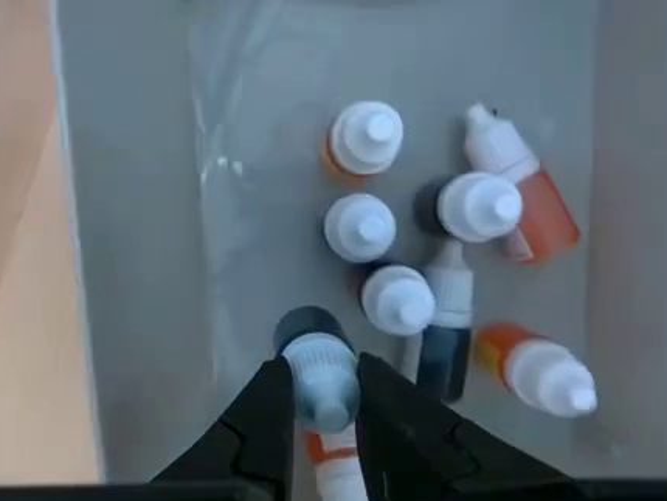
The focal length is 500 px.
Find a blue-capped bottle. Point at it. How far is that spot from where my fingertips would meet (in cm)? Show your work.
Where the fingertips would meet: pixel (317, 372), depth ≈ 11.0 cm
Blue-capped bottle: pixel (317, 373), depth ≈ 9.5 cm
Forward = object depth − fingertip depth = 9.5 − 11.0 = -1.5 cm
Right of the fingertips ≈ -0.1 cm
Down from the fingertips ≈ -0.2 cm
Straight-line distance = √(forward² + right² + down²) = √((-1.5)² + (-0.1)² + (-0.2)²) = 1.5 cm
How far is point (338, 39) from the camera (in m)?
0.15
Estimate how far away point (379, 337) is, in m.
0.17
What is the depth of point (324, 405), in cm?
9.1
